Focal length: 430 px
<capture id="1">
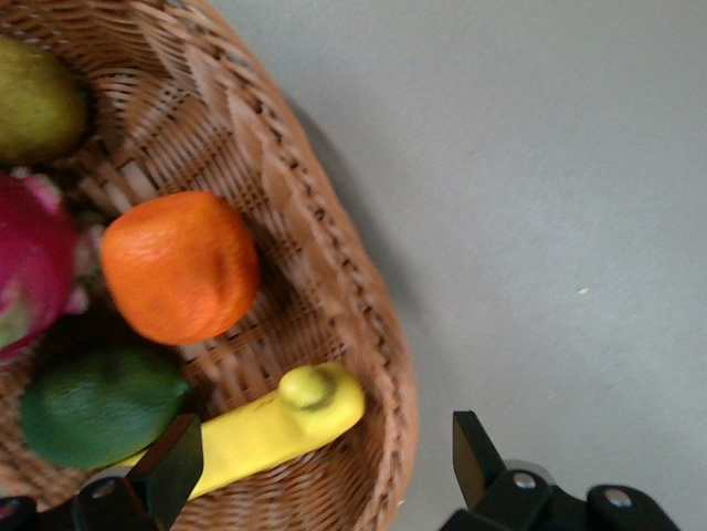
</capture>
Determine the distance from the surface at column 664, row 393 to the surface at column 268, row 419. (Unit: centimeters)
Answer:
22.6
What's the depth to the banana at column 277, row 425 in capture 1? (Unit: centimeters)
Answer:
21.4
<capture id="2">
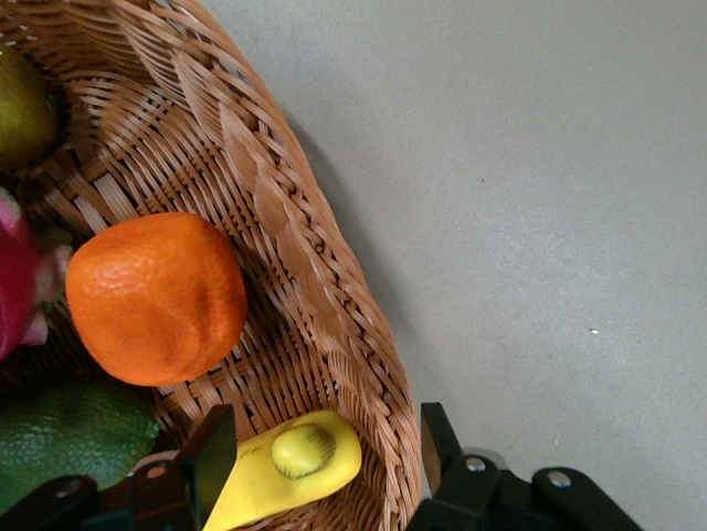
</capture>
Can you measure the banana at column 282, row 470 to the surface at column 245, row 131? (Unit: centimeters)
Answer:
14.1
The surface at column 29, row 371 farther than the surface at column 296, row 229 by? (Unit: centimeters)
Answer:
7.1
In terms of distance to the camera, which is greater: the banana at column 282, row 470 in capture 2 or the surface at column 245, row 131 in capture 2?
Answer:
banana at column 282, row 470 in capture 2
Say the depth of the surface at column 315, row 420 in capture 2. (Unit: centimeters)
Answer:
19.2
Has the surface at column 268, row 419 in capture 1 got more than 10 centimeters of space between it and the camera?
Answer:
Yes
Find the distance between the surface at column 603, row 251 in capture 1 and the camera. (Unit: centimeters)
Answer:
23.4
